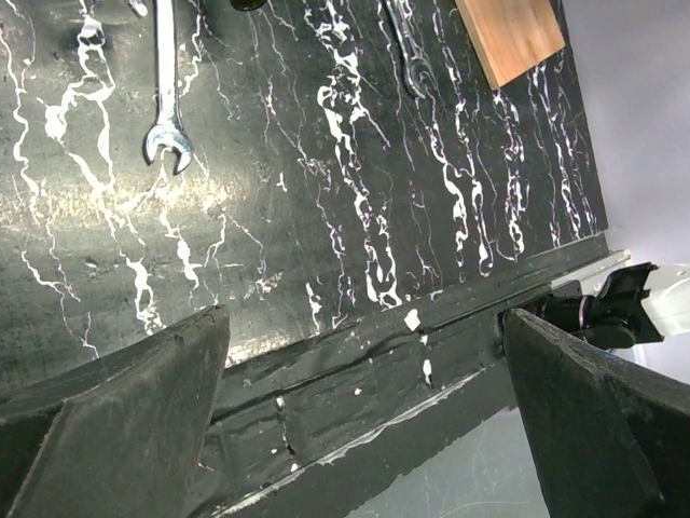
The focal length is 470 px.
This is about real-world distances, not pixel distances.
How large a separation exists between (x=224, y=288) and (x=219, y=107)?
0.140 meters

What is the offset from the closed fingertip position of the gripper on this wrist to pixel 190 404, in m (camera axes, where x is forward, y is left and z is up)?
(-0.026, 0.047, -0.018)

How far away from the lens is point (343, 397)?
41.1 centimetres

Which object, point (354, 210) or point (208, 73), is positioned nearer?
point (208, 73)

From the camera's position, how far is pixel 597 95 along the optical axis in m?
0.751

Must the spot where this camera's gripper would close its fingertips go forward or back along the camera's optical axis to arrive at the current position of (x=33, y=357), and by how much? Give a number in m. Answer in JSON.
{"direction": "forward", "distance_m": 0.133}

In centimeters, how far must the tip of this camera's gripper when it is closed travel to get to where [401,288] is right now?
31.7

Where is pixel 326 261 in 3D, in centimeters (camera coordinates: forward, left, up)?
(41.2, 1.6, -0.2)

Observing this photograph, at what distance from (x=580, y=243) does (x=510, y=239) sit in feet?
0.625

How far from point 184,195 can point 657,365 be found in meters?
0.815

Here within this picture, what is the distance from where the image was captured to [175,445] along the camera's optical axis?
11.3 centimetres

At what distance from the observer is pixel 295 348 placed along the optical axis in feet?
1.283

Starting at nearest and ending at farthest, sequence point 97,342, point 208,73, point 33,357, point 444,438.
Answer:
point 33,357, point 97,342, point 208,73, point 444,438

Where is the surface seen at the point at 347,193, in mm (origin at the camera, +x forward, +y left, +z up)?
(434, -3, 60)

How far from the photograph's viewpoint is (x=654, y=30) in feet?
2.197

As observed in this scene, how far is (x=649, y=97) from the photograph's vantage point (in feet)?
2.279

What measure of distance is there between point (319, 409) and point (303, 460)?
0.136 ft

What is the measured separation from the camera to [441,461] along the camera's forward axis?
467 millimetres

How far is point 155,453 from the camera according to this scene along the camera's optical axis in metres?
0.104

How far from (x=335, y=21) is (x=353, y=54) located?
34mm

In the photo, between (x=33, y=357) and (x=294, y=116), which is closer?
(x=33, y=357)

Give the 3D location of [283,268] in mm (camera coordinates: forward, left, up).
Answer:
(387, 50, -8)

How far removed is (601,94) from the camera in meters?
0.747

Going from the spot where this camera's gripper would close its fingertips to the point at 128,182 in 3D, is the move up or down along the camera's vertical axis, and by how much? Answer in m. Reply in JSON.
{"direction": "up", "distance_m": 0.071}

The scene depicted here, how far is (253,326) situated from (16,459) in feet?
0.996

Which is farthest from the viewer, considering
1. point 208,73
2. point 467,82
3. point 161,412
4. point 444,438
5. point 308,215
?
point 467,82

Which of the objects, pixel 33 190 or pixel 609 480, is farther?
pixel 33 190
